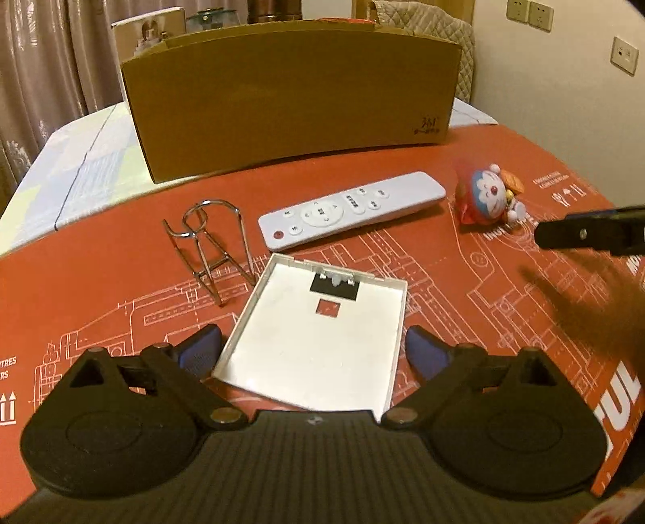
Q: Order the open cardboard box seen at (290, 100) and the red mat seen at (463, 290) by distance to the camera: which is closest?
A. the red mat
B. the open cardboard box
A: A
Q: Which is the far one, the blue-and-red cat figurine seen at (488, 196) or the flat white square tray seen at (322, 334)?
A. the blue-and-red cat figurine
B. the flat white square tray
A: A
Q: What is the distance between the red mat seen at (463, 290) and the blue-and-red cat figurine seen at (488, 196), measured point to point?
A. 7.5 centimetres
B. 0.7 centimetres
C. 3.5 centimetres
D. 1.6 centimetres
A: A
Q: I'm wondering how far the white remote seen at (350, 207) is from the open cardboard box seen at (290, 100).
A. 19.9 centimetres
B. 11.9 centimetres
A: B
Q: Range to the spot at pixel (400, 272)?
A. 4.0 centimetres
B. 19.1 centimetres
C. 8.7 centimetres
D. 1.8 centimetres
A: B
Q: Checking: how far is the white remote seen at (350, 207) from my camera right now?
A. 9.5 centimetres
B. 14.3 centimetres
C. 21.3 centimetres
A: C
